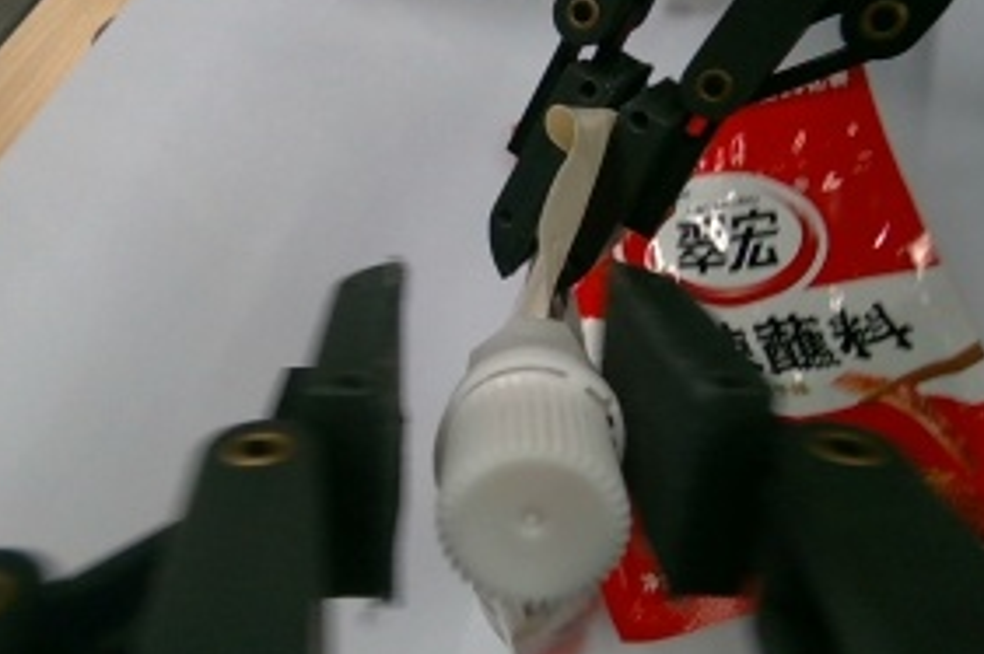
Input: How wide is the white cap, so I know how far to open the claw, in millimetres?
Output: around 18 mm
Input: Length of the white cap, in millimetres?
Output: around 33 mm
